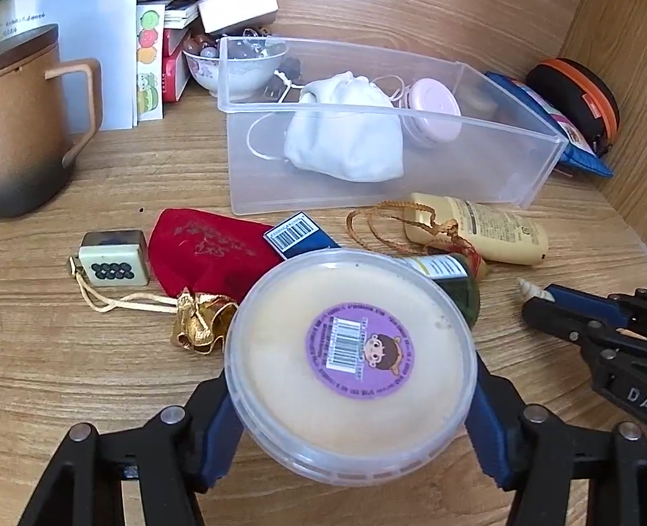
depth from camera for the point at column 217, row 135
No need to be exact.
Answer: Around 26 cm
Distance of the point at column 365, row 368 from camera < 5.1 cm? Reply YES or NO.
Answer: NO
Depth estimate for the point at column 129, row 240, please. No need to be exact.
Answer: Around 15 cm
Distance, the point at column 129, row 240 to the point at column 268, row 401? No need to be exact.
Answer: Around 12 cm
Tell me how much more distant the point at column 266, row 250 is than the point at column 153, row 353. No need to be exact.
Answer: Around 4 cm
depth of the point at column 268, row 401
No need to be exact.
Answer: Around 7 cm
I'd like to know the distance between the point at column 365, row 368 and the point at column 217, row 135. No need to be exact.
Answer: Around 24 cm
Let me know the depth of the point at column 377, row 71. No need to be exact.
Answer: Around 29 cm
